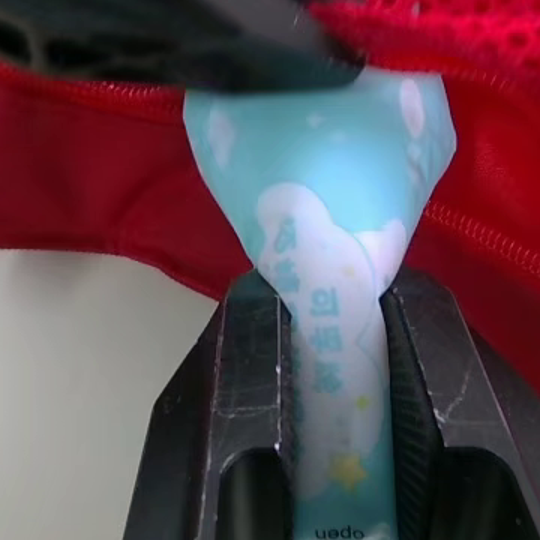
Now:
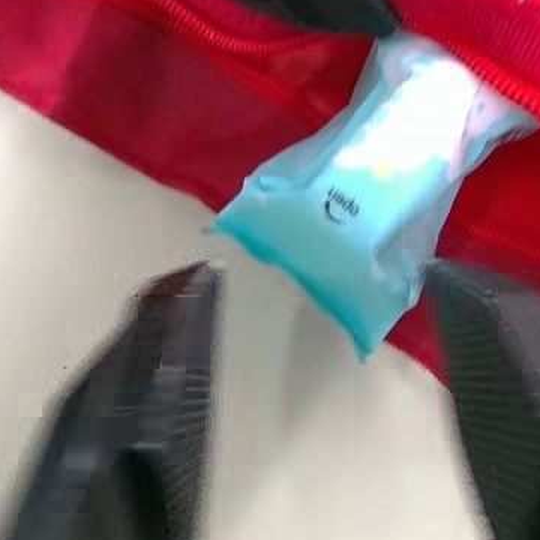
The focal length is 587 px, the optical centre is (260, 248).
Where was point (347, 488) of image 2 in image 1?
out of view
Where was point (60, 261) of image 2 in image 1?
out of view
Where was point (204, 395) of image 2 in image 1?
on the gripper
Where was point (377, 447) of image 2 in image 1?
out of view
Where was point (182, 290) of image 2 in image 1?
on the gripper
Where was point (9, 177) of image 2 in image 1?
out of view
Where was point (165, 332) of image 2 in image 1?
on the gripper
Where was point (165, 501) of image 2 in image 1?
on the gripper
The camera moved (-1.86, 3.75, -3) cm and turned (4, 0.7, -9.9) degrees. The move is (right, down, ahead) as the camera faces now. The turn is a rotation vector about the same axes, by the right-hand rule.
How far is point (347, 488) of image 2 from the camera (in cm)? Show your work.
Same point in image 1: out of view, so can't triangulate
Depth ≈ 12.6 cm
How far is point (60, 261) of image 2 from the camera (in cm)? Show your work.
Same point in image 1: out of view, so can't triangulate
Depth ≈ 14.7 cm
